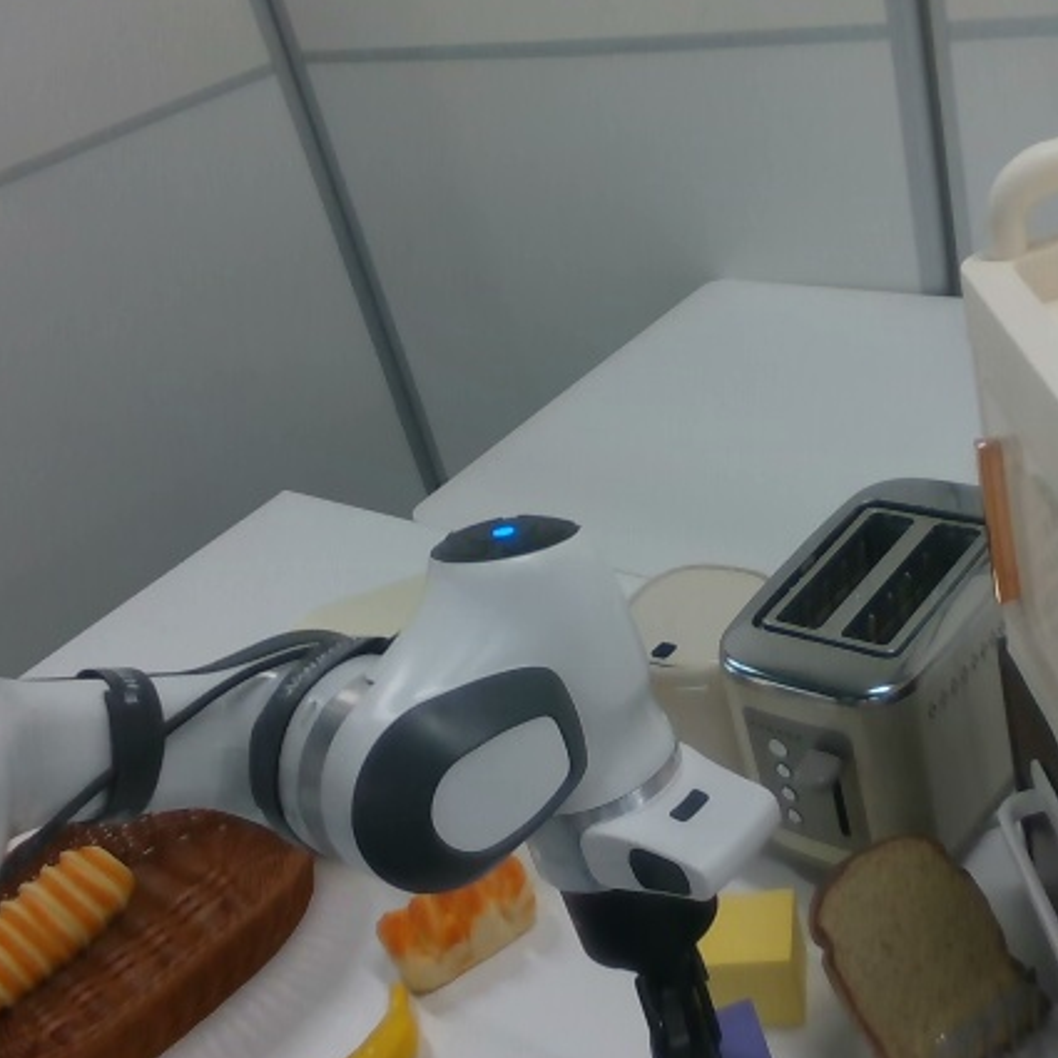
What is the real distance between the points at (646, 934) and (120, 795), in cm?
25.5
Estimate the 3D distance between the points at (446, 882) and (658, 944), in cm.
14.4
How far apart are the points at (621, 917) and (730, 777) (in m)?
0.088
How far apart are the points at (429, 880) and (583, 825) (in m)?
0.093
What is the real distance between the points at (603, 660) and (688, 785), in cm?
8.2
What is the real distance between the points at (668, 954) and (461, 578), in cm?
22.5
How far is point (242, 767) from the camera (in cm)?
68.7
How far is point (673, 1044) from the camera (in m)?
0.731
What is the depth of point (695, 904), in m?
0.751
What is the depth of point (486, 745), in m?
0.629
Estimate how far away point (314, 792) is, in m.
0.640
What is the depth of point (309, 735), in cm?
65.0
